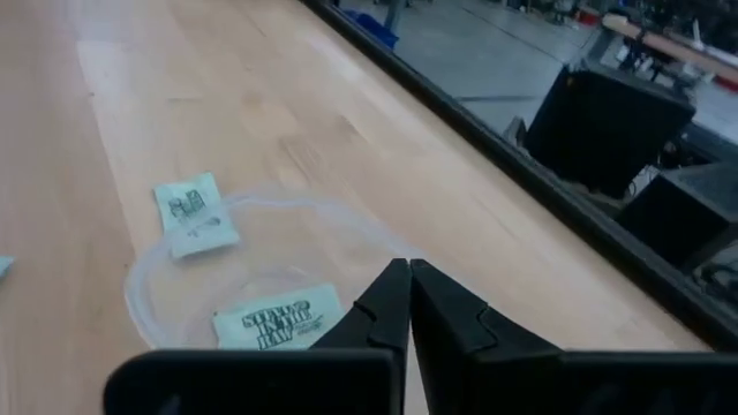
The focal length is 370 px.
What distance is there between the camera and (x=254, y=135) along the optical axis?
0.952ft

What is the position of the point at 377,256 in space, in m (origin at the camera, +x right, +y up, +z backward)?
(0.003, -0.029, -0.231)

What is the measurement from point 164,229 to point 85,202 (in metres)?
0.046

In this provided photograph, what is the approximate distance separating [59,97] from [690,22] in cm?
299.7

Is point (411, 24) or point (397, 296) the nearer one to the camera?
point (397, 296)

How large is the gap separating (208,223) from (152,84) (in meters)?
0.169

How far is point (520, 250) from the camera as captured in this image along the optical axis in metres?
0.274

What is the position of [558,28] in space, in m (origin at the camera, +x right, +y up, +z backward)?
(2.570, 2.502, -5.099)

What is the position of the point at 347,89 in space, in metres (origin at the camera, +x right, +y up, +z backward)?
(-0.027, 0.129, -0.401)

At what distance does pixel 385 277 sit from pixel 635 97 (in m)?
2.133

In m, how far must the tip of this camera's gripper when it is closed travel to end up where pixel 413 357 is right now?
0.091

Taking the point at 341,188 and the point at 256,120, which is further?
the point at 256,120

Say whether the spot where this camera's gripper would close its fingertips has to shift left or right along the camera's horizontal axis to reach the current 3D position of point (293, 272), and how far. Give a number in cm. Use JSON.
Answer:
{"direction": "left", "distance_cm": 5.4}

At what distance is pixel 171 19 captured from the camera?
414 millimetres

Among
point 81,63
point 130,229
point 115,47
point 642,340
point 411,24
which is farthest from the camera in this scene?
point 411,24

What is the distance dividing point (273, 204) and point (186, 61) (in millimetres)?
208

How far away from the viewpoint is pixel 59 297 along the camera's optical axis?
0.161m

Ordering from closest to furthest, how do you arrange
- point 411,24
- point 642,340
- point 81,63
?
point 642,340, point 81,63, point 411,24

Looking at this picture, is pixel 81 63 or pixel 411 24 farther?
pixel 411 24

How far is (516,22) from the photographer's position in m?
5.268

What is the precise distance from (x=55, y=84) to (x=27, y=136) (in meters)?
0.069

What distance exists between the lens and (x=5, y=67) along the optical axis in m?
0.267

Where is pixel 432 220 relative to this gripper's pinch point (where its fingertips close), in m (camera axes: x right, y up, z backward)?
(0.034, 0.010, -0.164)

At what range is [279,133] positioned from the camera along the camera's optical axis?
30.3 cm

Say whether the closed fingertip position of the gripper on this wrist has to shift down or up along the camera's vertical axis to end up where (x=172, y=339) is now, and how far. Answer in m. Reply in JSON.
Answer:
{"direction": "down", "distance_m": 0.038}

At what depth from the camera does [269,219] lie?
23.0cm

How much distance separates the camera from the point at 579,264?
28.2cm
